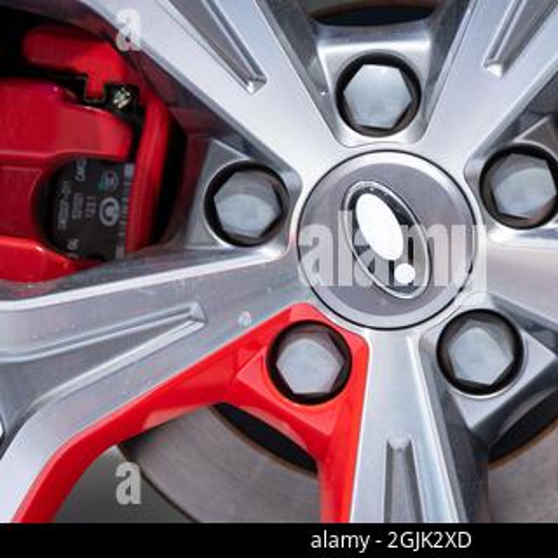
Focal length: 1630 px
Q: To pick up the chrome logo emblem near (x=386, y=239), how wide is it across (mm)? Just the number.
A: 24
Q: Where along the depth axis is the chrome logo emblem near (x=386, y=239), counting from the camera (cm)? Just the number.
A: 54.5
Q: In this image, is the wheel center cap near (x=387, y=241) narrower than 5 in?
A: yep
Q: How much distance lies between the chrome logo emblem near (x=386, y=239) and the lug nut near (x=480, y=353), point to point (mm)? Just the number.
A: 54
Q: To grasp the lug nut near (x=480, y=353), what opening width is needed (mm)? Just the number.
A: 29
